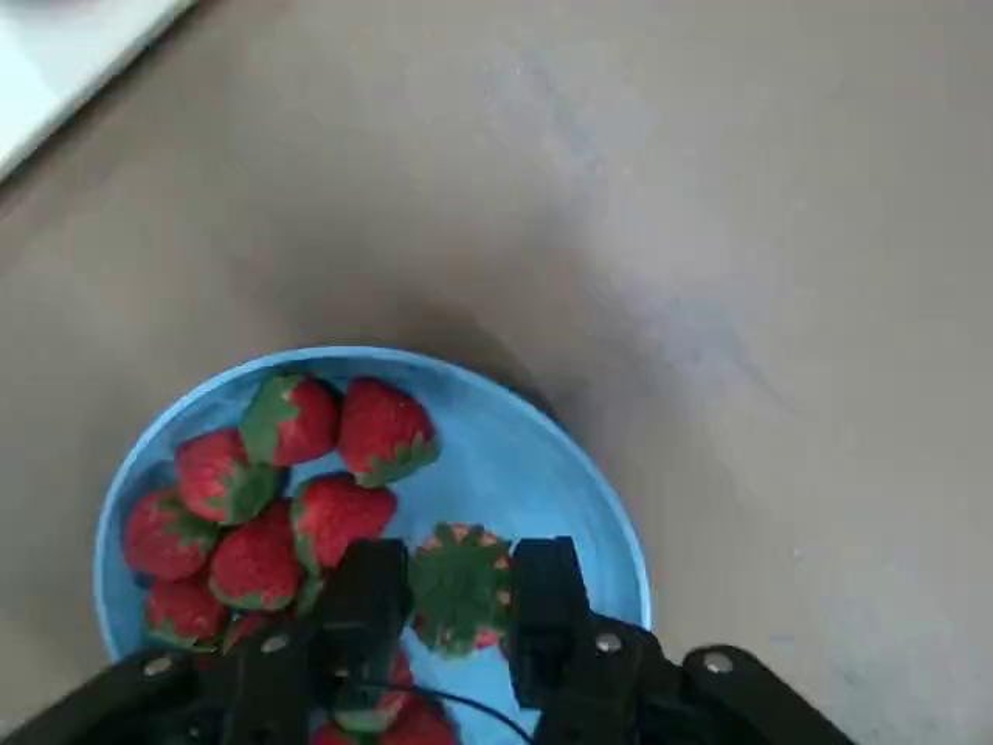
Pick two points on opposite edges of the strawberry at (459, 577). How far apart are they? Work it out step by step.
Actual span ≈ 3.0 cm
Edge pixels: (459, 525), (459, 655)
Apparent span = 655 − 525 = 130 px
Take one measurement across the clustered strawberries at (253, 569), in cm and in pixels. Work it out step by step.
Actual span ≈ 3.0 cm
Edge pixels: (244, 524), (262, 609)
Apparent span = √((262 − 244)² + (609 − 524)²) = 87 px
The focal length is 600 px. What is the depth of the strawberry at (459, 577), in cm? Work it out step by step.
Depth = focal length × actual span ÷ apparent span = 600 × 3.0 ÷ 130 = 13.8 cm
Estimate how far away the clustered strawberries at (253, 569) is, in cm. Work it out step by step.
Depth = focal length × actual span ÷ apparent span = 600 × 3.0 ÷ 87 = 20.7 cm
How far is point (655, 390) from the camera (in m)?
0.211
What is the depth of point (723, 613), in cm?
23.2
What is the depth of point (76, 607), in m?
0.248
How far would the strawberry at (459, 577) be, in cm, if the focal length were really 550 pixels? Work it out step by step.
Depth = focal length × actual span ÷ apparent span = 550 × 3.0 ÷ 130 = 12.7 cm
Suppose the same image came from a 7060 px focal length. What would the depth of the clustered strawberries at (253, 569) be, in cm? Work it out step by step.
Depth = focal length × actual span ÷ apparent span = 7060 × 3.0 ÷ 87 = 243.4 cm
